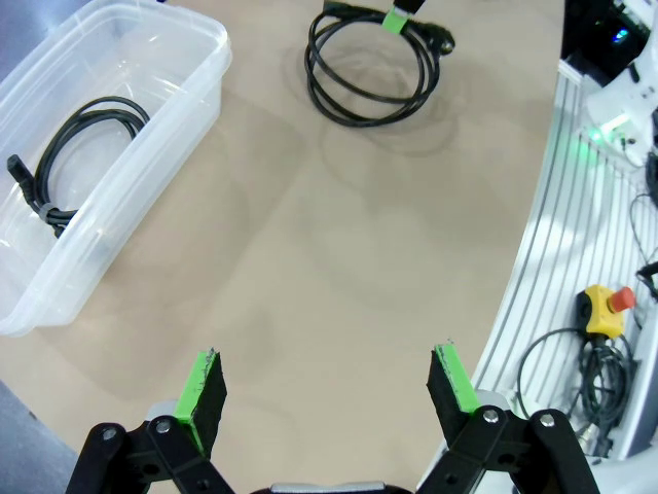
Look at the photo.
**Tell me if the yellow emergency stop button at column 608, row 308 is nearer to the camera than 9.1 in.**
no

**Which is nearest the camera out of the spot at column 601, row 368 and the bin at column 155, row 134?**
the bin at column 155, row 134

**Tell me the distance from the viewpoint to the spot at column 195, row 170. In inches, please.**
14.5 in

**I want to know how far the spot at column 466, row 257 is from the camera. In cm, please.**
38.5 cm

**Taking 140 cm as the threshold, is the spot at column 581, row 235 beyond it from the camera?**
no

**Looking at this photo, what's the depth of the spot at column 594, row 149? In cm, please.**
67.2 cm

